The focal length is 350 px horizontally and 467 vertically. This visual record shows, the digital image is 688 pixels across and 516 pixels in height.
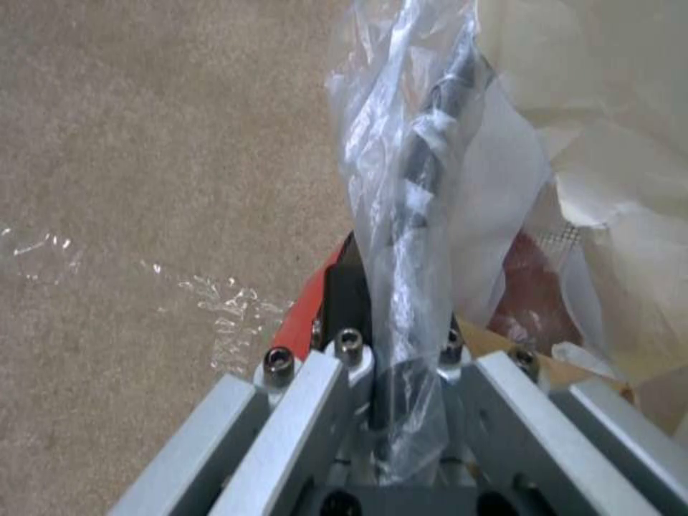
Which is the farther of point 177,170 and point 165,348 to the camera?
point 177,170

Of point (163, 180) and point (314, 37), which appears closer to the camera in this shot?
point (163, 180)

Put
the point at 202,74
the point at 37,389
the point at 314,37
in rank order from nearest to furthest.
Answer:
1. the point at 37,389
2. the point at 202,74
3. the point at 314,37

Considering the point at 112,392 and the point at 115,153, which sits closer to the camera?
the point at 112,392

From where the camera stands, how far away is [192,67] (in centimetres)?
54.8

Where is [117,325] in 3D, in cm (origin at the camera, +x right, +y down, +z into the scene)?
(-25.9, 5.9, 39.4)

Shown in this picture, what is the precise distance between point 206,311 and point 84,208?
17.5cm

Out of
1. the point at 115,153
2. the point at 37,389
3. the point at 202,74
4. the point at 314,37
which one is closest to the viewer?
the point at 37,389

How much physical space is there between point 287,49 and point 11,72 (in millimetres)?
389

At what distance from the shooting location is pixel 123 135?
1.548ft

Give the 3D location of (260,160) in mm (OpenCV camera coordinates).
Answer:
(-128, -109, 533)

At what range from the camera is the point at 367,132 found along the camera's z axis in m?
0.128

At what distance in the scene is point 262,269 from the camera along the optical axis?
476 millimetres

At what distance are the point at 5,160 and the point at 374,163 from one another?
0.508m

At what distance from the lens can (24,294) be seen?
37.3 cm

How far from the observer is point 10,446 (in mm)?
330

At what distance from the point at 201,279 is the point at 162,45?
0.305 metres

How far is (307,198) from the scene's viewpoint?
53.9 cm

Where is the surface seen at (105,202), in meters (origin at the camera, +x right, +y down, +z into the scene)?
(-0.300, -0.050, 0.434)

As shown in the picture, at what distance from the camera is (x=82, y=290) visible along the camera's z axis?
0.393 metres

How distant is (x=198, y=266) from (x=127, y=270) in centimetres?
8.0

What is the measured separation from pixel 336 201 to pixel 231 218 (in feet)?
0.529

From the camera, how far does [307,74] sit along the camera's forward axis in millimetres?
628
